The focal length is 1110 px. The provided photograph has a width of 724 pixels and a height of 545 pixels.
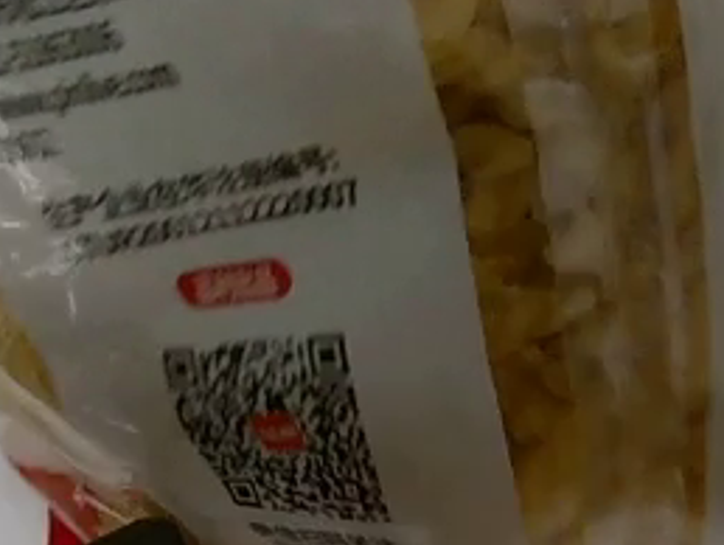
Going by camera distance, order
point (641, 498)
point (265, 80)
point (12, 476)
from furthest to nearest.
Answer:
point (12, 476) → point (641, 498) → point (265, 80)

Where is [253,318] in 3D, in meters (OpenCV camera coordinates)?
(-0.010, 0.005, 0.113)

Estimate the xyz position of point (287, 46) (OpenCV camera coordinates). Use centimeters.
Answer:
(-0.6, -2.0, 10.3)

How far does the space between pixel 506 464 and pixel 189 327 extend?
0.122ft

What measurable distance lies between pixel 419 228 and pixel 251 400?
0.082 ft

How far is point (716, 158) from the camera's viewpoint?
115 mm

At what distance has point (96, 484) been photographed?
0.131 meters

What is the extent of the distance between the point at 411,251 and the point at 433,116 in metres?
0.013

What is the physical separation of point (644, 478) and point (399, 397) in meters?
0.034

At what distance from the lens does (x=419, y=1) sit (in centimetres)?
10.3

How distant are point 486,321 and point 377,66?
28 mm

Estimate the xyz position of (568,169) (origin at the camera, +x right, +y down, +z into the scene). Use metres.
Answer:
(0.021, -0.010, 0.111)

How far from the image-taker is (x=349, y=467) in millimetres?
119

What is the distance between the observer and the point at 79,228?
11.1 cm

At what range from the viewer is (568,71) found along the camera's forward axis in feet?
0.353

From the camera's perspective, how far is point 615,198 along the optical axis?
0.371 feet

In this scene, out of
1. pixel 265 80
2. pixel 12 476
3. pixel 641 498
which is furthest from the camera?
pixel 12 476

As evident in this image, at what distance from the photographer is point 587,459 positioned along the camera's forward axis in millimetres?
123

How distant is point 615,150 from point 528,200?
0.41 inches

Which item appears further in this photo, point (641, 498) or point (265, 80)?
point (641, 498)

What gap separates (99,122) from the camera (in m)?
0.107
